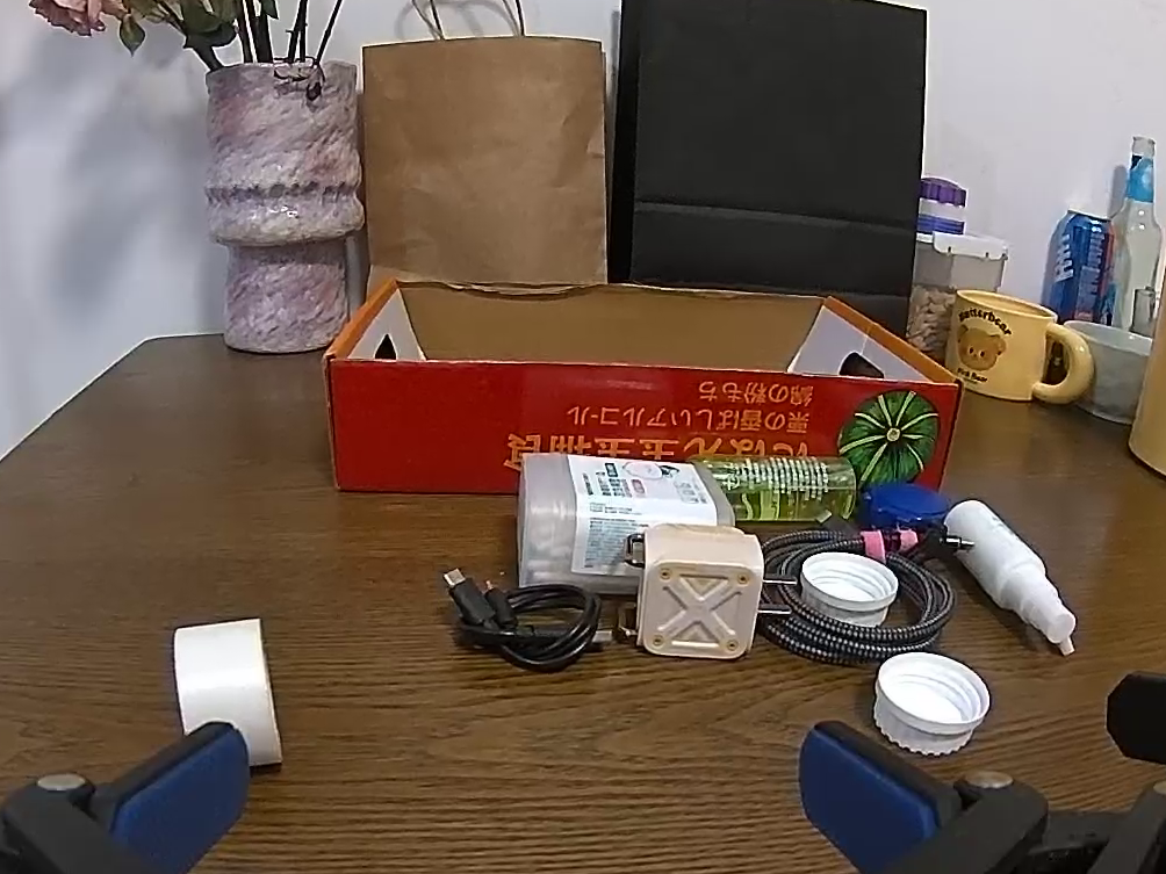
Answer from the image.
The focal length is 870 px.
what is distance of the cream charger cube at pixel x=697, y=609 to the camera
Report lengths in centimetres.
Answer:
30.4 cm
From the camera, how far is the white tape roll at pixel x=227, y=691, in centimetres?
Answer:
22.7 cm
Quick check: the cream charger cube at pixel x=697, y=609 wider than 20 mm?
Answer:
Yes
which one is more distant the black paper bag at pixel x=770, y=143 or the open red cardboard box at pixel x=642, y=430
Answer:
The black paper bag
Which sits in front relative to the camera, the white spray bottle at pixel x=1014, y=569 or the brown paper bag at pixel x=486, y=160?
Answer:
The white spray bottle
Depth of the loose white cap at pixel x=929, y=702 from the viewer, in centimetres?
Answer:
26.3 cm
